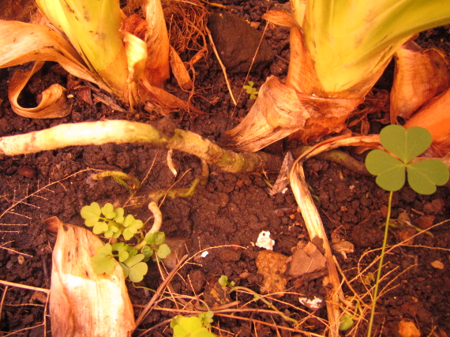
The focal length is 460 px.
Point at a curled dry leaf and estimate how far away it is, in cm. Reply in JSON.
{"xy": [288, 117], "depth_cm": 18.5}
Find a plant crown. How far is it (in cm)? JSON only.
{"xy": [121, 248], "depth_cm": 18.4}
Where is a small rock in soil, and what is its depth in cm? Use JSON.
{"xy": [272, 271], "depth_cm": 19.3}
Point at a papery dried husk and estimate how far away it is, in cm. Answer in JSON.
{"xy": [317, 222], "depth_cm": 19.7}
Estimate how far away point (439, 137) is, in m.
0.201
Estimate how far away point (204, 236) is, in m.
0.200
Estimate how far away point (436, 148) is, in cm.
20.2
